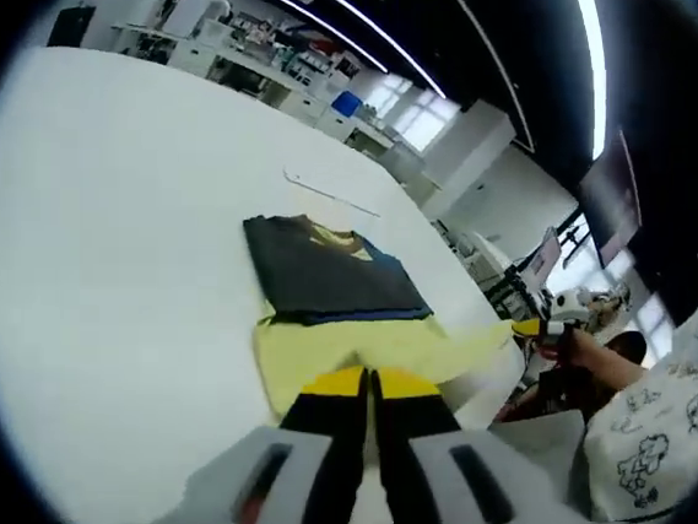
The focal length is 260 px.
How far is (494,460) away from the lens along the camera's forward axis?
1.76 inches

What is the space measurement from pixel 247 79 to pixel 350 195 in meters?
2.971

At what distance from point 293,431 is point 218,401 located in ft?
0.490

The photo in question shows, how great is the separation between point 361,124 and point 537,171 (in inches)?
147.91

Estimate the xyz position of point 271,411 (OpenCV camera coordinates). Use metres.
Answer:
(-0.069, 0.128, 0.190)

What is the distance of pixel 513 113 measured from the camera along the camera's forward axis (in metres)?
3.254

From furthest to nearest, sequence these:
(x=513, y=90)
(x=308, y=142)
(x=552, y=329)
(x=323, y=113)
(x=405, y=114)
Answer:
(x=405, y=114) → (x=513, y=90) → (x=323, y=113) → (x=308, y=142) → (x=552, y=329)

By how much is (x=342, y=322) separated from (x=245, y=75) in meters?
3.346

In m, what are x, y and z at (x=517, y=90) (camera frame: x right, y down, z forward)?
(2.355, -2.480, 2.509)

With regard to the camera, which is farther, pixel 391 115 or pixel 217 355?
pixel 391 115

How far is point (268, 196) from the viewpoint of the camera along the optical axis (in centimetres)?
42.9

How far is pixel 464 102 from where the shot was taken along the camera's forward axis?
4475 mm

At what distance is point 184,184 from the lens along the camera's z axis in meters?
0.310

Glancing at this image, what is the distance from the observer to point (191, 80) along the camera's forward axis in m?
0.611

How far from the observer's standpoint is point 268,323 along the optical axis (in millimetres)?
255

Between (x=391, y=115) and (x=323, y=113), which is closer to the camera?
(x=323, y=113)

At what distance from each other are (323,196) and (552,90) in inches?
139.07

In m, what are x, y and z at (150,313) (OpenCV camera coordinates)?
(-0.178, 0.045, 0.177)

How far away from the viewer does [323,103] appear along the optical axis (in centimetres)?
211.8

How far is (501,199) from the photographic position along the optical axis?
439.4 centimetres

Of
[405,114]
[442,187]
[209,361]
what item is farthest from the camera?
[405,114]

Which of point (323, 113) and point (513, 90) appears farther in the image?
point (513, 90)

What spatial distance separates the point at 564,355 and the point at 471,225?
16.303 feet
